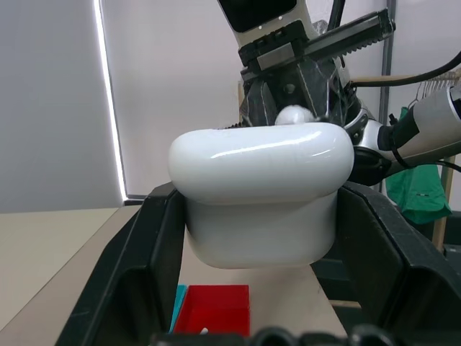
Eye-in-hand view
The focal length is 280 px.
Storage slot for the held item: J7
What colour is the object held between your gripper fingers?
White
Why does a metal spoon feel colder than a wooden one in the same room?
Metal conducts heat away from your hand faster than wood does.
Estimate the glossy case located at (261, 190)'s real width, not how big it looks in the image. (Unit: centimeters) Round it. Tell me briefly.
Around 5 centimeters across.
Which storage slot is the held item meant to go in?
The held item is meant to go in slot J7.
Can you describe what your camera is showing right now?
A glossy, rounded object is held between two dark gripper fingers above a pale table, with another robot arm and some hanging green fabric behind it.
